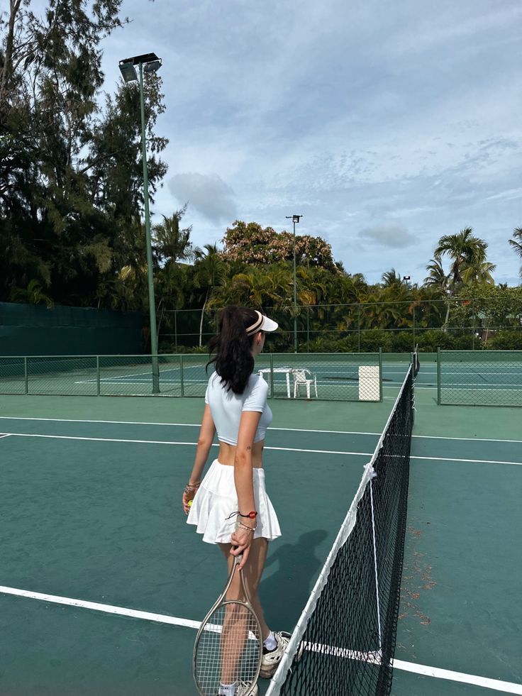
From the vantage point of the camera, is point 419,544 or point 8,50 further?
point 8,50

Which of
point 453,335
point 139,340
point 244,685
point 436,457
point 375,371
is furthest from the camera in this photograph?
point 139,340

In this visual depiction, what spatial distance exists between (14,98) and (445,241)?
33.4 meters

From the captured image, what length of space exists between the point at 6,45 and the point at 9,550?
106 ft

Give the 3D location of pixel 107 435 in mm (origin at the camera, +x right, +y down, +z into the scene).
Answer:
(-2614, 1485, 9477)

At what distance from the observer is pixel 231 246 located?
156ft

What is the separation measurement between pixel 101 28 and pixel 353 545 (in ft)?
116

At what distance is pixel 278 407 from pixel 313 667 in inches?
414

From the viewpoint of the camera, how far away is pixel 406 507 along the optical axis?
17.3 feet

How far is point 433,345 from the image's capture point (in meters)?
27.4

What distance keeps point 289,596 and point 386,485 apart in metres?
1.05

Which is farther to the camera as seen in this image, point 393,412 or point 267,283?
point 267,283

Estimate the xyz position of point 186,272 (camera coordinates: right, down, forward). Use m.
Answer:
(-4.52, -4.54, 33.62)

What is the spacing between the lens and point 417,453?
7754 millimetres

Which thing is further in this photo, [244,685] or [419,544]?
[419,544]

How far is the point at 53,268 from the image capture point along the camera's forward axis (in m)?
29.6

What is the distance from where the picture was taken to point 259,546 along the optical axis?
2.60 metres

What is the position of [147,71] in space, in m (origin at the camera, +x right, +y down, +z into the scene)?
(-3.20, -7.82, 15.73)

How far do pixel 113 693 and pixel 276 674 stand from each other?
5.83 ft

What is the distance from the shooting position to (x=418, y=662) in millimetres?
2906

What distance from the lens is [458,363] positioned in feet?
82.8

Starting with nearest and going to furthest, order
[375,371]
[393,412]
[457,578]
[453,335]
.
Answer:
[457,578], [393,412], [375,371], [453,335]

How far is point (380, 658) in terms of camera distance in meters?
2.75
